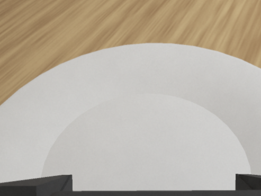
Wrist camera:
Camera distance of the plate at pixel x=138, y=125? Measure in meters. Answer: 0.218
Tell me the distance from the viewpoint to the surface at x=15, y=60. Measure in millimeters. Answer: 301
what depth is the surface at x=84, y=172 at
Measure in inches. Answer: 7.6
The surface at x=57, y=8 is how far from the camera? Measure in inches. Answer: 14.8
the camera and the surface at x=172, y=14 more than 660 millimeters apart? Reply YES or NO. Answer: NO
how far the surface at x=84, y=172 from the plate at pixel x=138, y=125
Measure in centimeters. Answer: 5.3
